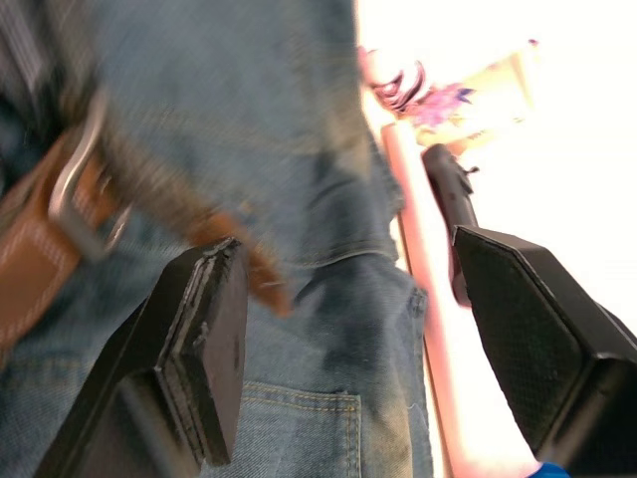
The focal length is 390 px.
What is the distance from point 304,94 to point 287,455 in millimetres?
239

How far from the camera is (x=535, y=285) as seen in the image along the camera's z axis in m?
0.067

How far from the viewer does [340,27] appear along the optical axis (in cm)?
33.9

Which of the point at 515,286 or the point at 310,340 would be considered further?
the point at 310,340

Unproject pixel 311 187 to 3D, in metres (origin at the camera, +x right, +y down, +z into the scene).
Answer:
(-0.006, -0.033, 0.269)

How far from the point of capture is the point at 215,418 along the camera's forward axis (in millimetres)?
65

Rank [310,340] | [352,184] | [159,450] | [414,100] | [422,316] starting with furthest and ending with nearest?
[414,100] > [422,316] > [352,184] > [310,340] > [159,450]

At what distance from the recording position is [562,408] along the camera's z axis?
0.062 meters

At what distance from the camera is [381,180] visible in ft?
1.299

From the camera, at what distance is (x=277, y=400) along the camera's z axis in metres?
0.183

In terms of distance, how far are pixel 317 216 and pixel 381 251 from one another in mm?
49

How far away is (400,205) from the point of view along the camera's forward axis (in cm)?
45.1

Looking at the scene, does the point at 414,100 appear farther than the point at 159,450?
Yes

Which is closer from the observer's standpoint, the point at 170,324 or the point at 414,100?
the point at 170,324

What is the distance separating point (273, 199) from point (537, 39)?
52.5 cm

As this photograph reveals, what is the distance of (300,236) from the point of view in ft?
0.811

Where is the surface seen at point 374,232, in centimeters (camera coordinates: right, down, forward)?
(3.7, -0.2, 26.4)

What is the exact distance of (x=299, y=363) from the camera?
0.668 feet

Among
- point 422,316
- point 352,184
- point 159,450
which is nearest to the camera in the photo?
point 159,450

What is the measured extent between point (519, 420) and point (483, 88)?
527 millimetres

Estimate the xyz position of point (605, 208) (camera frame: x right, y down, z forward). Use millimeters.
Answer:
(356, -34, 481)

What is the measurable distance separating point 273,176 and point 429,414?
27.9cm

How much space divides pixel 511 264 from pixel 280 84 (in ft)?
0.785
